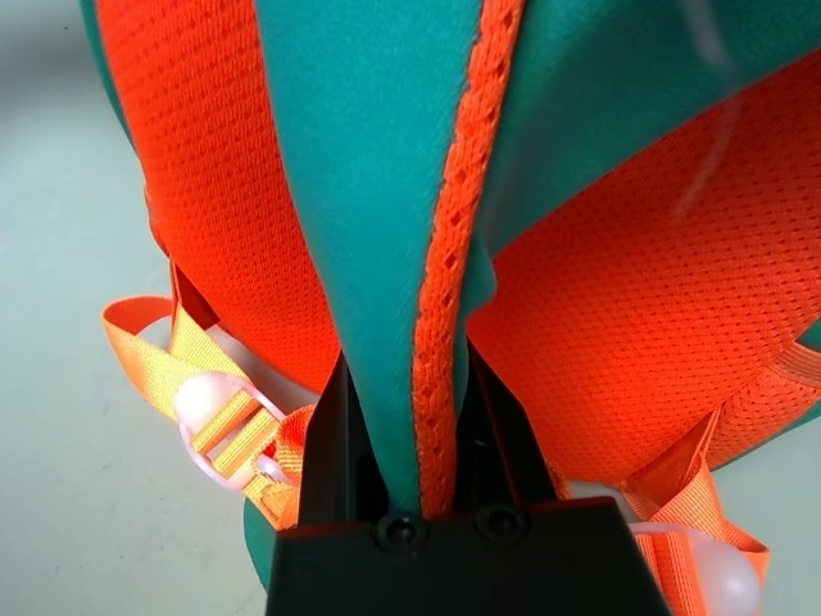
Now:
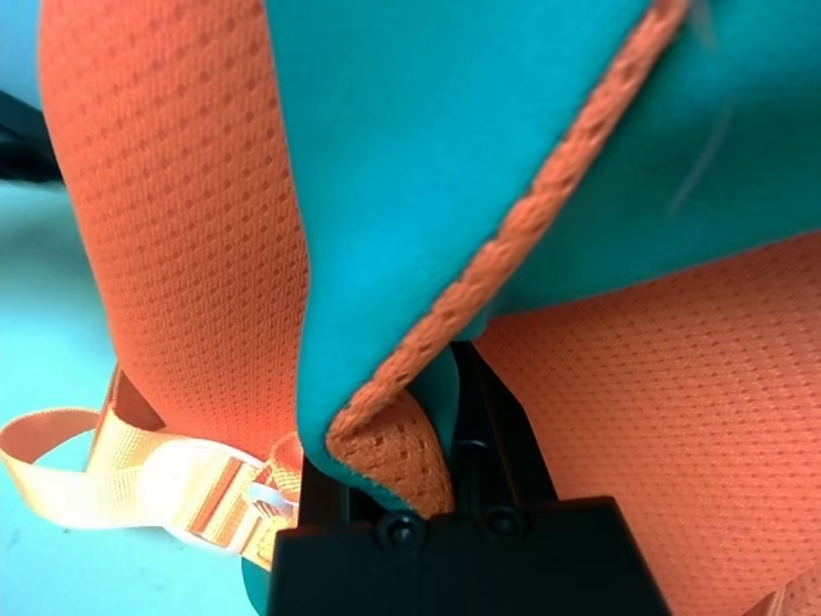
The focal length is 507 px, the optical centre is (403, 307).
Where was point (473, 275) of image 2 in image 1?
moved
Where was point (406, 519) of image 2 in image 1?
on the gripper
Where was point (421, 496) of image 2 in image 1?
moved
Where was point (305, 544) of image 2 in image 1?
on the gripper
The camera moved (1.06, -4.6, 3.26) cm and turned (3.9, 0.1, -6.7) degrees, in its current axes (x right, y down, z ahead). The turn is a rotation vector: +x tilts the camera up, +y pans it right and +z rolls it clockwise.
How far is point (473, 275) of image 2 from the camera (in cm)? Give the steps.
In image 1: it moved, so can't triangulate
Depth ≈ 6.5 cm
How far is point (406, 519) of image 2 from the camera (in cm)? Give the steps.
In image 1: it moves with the camera, so can't triangulate
Depth ≈ 7.0 cm
